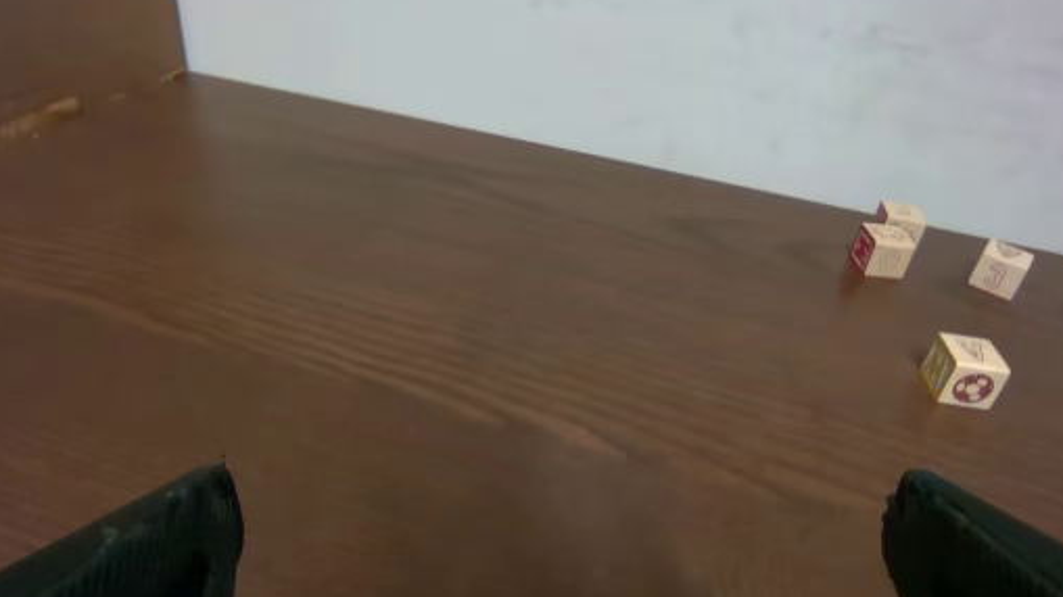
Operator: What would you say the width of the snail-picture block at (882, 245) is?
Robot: Roughly 38 millimeters
